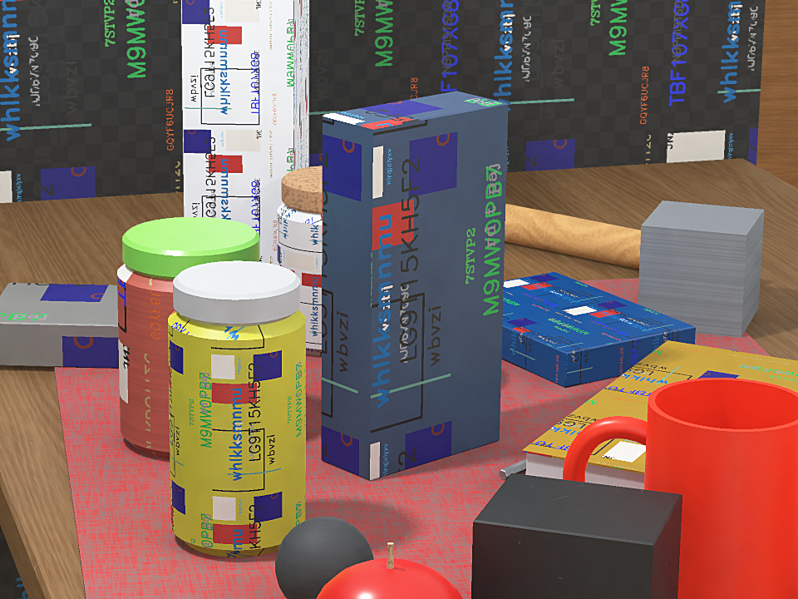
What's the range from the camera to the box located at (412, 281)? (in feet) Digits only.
4.0
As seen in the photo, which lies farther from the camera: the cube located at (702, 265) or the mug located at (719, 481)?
cube
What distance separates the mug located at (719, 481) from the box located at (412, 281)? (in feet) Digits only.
0.8
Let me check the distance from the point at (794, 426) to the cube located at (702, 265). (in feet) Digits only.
1.4
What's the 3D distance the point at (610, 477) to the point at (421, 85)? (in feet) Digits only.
2.3
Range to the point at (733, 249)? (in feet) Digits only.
4.7
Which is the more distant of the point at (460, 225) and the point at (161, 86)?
point at (161, 86)
